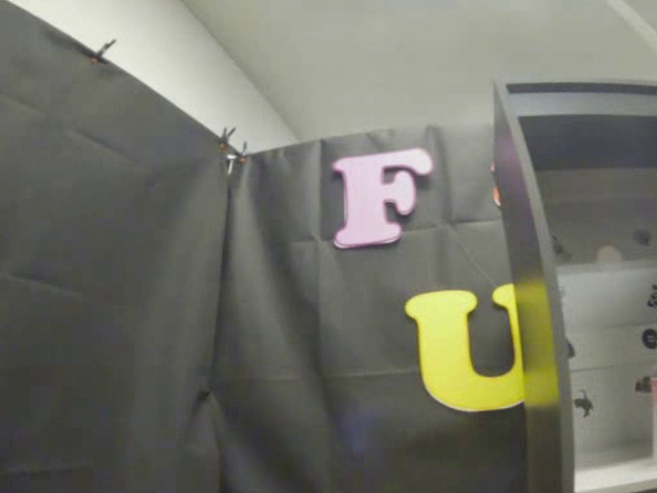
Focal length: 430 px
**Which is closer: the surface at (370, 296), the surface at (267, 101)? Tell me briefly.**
The surface at (370, 296) is nearer the lens.

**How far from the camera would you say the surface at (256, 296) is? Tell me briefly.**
Maybe 114.9 cm.

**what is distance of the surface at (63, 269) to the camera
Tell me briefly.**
Roughly 74.2 cm from the viewpoint.

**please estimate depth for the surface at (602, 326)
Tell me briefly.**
Estimated at 65.8 cm.

